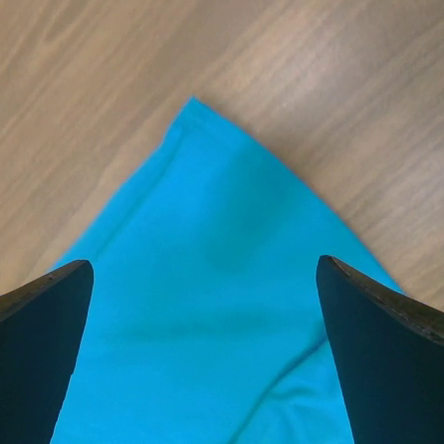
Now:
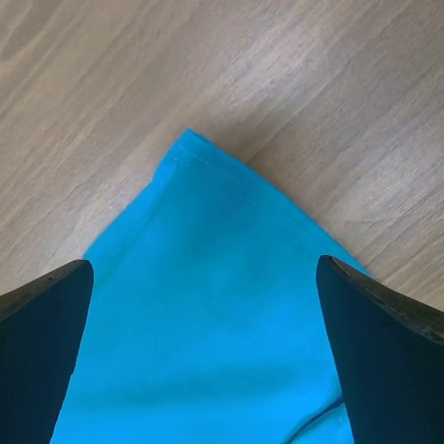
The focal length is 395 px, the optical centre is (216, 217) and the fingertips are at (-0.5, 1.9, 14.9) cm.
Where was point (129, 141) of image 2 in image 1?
[146, 109]
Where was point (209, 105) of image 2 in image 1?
[213, 79]
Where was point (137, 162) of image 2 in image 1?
[152, 127]
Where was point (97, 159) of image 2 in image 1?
[118, 124]
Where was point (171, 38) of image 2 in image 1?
[181, 21]
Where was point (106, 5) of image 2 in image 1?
out of view
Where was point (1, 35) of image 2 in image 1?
[46, 22]
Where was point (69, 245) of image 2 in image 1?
[93, 197]
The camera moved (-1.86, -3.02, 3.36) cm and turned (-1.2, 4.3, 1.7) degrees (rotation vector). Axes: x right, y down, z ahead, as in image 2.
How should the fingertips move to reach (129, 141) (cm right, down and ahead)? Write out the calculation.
Same point in image 1: (146, 109)
Lens distortion: small
Corrected for the turn = (146, 109) rotated by (1.2, -4.3, -1.7) degrees = (111, 101)
Disparity in y = 101 - 141 = -40 px
Pixels from centre = 101 - 217 = -116 px
Depth = (focal length · move down - pixels from centre · move ahead) / disparity = (395 · (-3.02) - (-116) · 3.36) / (-40) = (-1192.9 - (-389.76)) / (-40) = -803.14 / (-40) = 20.1 cm
Right of the camera = (x - centre x) · depth / focal length = (129 - 216) · 20.1 / 395 = -4.4 cm
Down from the camera = (y - centre y) · depth / focal length = (141 - 217) · 20.1 / 395 = -3.9 cm
Offset = (right, down, depth) - fingertips = (-4.4, -3.9, 20.1) - (-0.5, 1.9, 14.9) = (-3.9, -5.8, 5.2) cm
Between the fingers? no
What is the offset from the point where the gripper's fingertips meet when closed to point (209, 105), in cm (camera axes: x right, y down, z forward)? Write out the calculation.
Same point in image 1: (213, 79)
Lens distortion: small
Corrected for the turn = (213, 79) rotated by (1.2, -4.3, -1.7) degrees = (179, 70)
Disparity in y = 70 - 105 = -35 px
Pixels from centre = 70 - 217 = -147 px
Depth = (focal length · move down - pixels from centre · move ahead) / disparity = (395 · (-3.02) - (-147) · 3.36) / (-35) = (-1192.9 - (-493.92)) / (-35) = -698.98 / (-35) = 20.0 cm
Right of the camera = (x - centre x) · depth / focal length = (209 - 216) · 20.0 / 395 = -0.4 cm
Down from the camera = (y - centre y) · depth / focal length = (105 - 217) · 20.0 / 395 = -5.7 cm
Offset = (right, down, depth) - fingertips = (-0.4, -5.7, 20.0) - (-0.5, 1.9, 14.9) = (0.1, -7.6, 5.1) cm
Between the fingers? no
